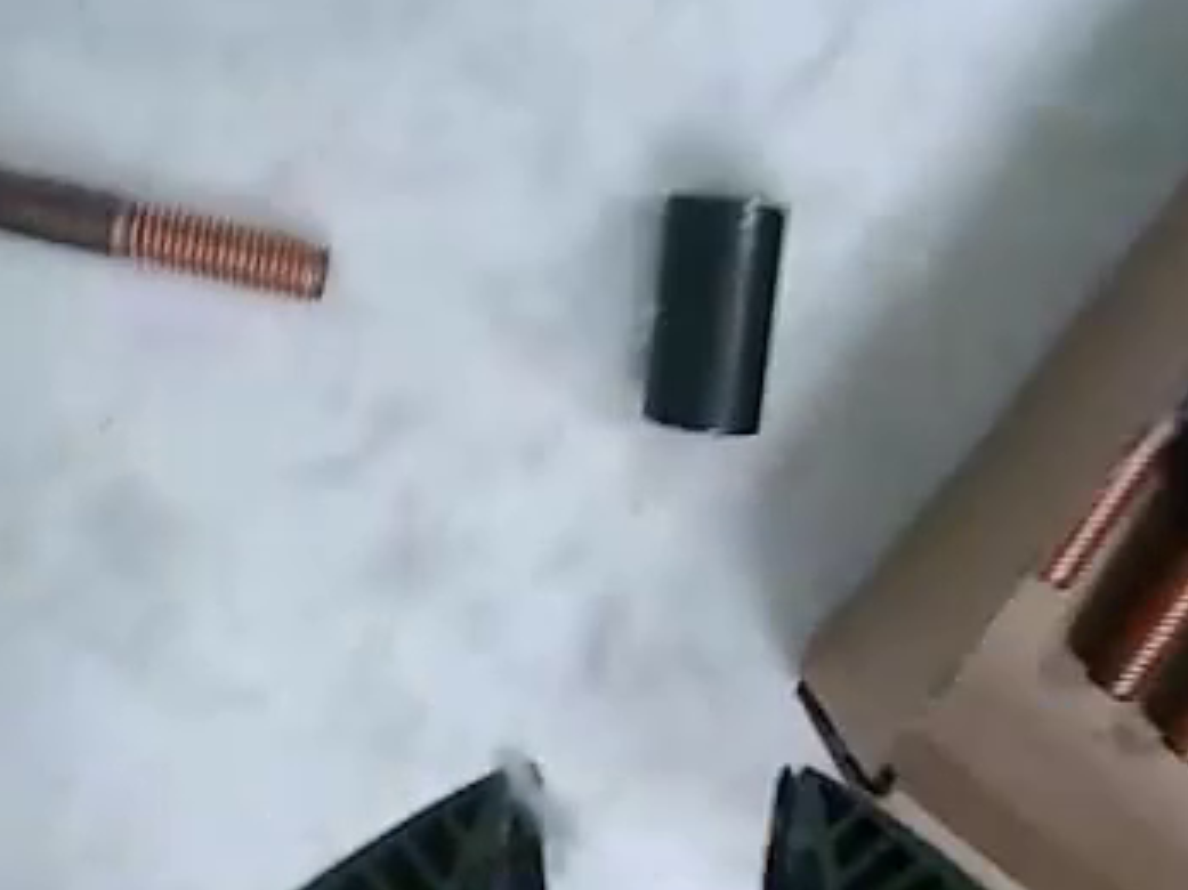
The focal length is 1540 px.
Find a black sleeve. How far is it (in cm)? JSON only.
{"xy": [710, 313], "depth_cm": 21.4}
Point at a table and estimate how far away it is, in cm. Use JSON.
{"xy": [22, 634], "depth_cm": 23.2}
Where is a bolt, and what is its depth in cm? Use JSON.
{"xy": [56, 210], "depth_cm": 21.0}
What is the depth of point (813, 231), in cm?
22.3
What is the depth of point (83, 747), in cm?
23.7
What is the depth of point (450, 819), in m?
0.12
